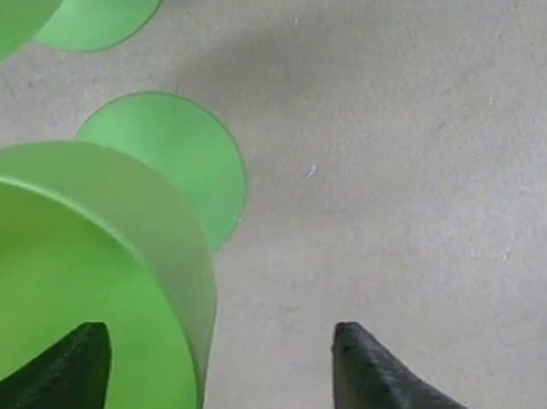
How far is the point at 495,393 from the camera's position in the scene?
0.309 meters

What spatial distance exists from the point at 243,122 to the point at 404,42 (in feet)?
0.229

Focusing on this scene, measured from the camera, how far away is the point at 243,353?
310mm

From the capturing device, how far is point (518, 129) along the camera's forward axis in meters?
0.280

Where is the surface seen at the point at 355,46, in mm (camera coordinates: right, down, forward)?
(32, -61, 274)

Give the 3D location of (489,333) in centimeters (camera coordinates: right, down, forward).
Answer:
(9.3, 5.6, 30.2)

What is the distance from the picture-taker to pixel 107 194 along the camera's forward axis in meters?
0.140

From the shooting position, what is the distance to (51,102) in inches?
11.24

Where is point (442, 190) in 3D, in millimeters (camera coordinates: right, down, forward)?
(68, -5, 287)

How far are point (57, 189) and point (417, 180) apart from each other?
18.6cm

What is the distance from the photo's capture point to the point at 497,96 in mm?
277

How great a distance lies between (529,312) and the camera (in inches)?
11.76

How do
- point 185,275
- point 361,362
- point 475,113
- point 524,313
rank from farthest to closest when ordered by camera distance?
point 524,313 → point 475,113 → point 185,275 → point 361,362

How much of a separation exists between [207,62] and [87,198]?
0.157 meters

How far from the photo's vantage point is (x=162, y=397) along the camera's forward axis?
0.544 feet

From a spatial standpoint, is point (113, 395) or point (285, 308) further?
point (285, 308)

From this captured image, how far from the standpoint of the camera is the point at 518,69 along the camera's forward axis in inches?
10.78

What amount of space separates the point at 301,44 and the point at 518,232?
0.117 meters

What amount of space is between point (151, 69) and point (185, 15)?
0.025m

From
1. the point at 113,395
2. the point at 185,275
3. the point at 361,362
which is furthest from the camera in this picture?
the point at 113,395

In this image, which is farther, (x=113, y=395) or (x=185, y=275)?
(x=113, y=395)

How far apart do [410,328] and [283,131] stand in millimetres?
101

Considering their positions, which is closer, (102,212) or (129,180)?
(102,212)
